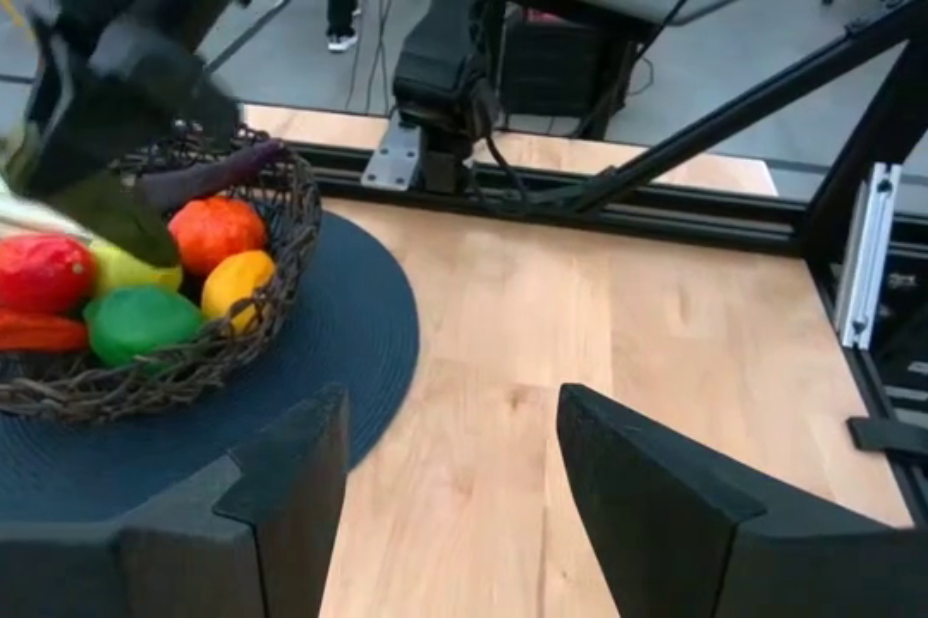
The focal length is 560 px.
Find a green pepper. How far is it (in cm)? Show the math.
Position in the image: (145, 318)
Edges: (89, 338), (189, 301)
Size in pixels = √((189 − 89)² + (338 − 301)²) = 107 px
Physical size ≈ 7.1 cm
Distance = focal length × physical size / size in pixels = 560 × 7.1 / 107 = 37.2 cm
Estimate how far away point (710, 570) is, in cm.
6.1
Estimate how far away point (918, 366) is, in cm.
55.9
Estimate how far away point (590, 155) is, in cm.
64.0
